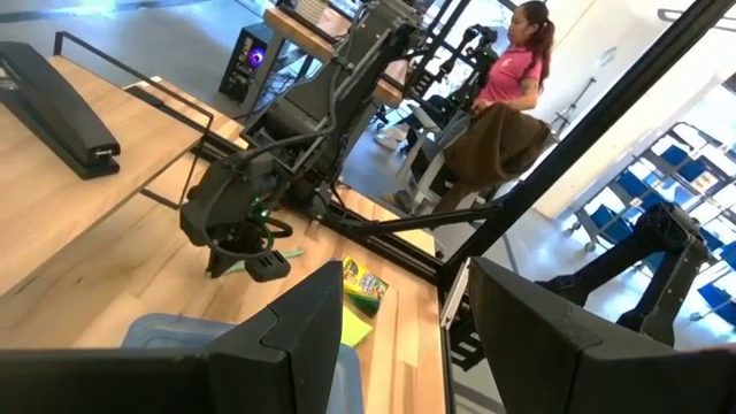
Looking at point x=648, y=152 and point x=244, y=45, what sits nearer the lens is point x=244, y=45.
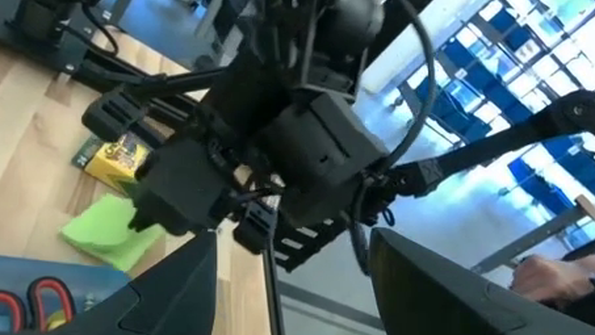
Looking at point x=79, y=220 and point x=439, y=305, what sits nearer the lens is point x=439, y=305.
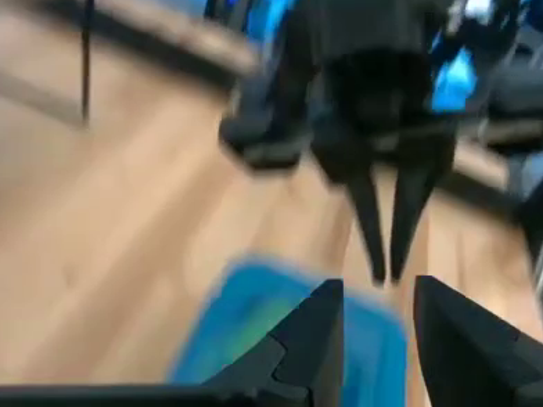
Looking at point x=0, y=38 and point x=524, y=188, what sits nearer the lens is point x=0, y=38.
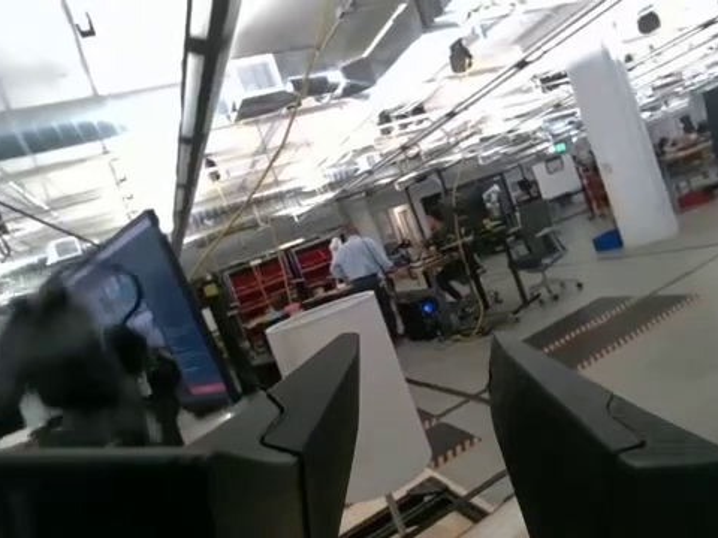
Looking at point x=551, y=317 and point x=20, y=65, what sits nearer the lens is point x=20, y=65.
